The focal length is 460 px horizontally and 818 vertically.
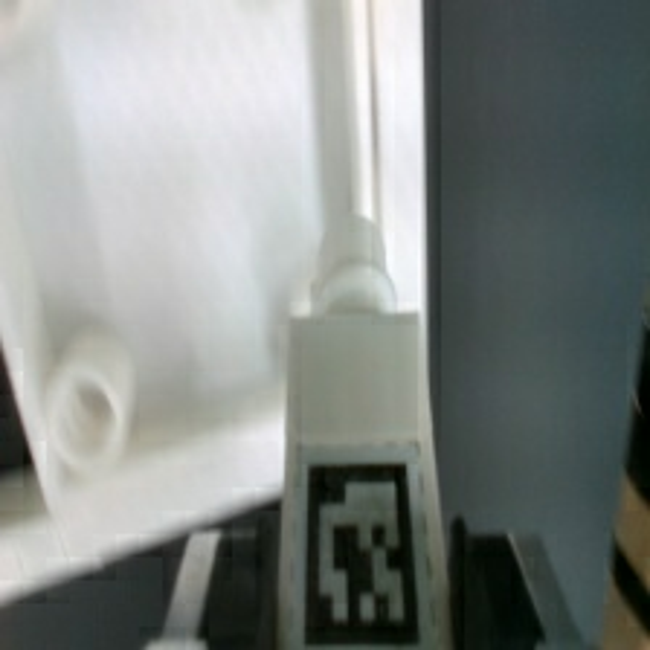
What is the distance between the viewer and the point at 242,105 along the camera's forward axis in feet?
0.720

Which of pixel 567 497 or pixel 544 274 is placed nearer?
pixel 544 274

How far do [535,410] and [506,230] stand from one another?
0.082 metres

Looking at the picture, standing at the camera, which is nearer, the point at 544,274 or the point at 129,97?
the point at 129,97

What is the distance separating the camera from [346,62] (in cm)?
19.6

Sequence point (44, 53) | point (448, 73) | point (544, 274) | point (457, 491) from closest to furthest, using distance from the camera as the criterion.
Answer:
1. point (44, 53)
2. point (448, 73)
3. point (544, 274)
4. point (457, 491)

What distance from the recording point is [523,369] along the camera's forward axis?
296mm

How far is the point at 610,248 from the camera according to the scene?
28.3 centimetres

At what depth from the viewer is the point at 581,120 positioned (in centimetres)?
25.7

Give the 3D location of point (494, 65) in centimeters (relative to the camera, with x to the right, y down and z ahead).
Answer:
(8.6, -7.5, 24.0)

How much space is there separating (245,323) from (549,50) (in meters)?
0.181

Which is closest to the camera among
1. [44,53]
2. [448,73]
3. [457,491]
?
[44,53]

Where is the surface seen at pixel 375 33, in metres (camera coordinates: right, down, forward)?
(0.020, -0.069, 0.196)

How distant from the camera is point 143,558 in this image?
28.0 centimetres

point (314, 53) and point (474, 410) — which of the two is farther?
point (474, 410)

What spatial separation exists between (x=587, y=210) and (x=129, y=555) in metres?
0.297

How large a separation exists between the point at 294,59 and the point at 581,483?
26.8 cm

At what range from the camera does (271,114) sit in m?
0.223

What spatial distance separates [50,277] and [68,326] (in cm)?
1.6

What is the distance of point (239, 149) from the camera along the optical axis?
0.737 feet

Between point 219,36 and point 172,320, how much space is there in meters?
0.086

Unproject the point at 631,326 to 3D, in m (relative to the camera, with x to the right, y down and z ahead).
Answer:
(0.198, 0.002, 0.302)

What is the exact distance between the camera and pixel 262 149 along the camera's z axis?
22.6cm
